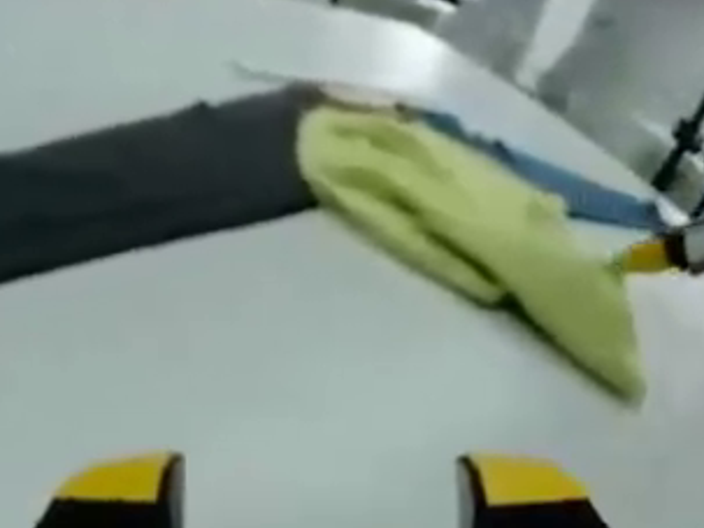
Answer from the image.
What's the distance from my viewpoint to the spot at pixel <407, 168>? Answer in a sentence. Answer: From the lens, the spot at pixel <407, 168> is about 16.0 inches away.
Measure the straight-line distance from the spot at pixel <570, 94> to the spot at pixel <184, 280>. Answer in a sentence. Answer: distance from the spot at pixel <570, 94> to the spot at pixel <184, 280> is roughly 184.0 inches
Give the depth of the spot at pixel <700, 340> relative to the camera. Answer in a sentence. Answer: Along the camera's viewing axis, the spot at pixel <700, 340> is 15.0 inches out.
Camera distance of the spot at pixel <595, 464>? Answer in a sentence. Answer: From where the picture was taken, the spot at pixel <595, 464> is about 8.7 inches away.
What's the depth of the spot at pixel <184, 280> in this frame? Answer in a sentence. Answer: Relative to the camera, the spot at pixel <184, 280> sits at a depth of 8.9 inches.
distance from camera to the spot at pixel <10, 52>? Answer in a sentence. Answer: Looking through the camera, the spot at pixel <10, 52> is about 14.4 inches away.
